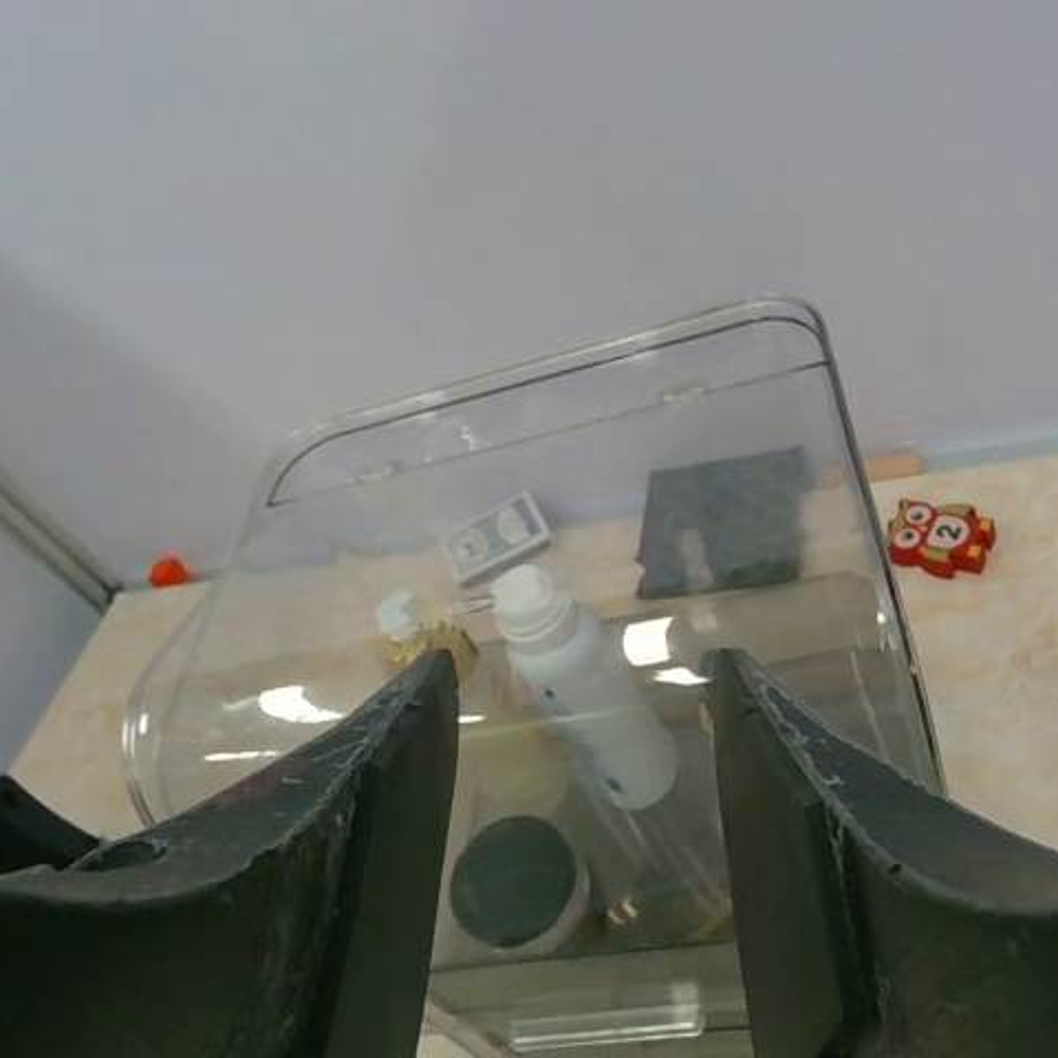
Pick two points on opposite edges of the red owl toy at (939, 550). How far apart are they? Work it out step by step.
Actual size ≈ 5.2 cm
Edge pixels: (937, 576), (945, 505)
Size in the image = √((945 − 937)² + (576 − 505)²) = 71 px
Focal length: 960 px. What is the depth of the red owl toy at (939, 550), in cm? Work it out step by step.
Distance from the camera = focal length × actual size / size in the image = 960 × 5.2 / 71 = 70.3 cm
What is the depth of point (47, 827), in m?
0.33
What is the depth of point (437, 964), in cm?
42.5
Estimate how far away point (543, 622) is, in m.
0.40
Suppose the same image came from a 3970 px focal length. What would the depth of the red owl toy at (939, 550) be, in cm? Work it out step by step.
Distance from the camera = focal length × actual size / size in the image = 3970 × 5.2 / 71 = 290.8 cm
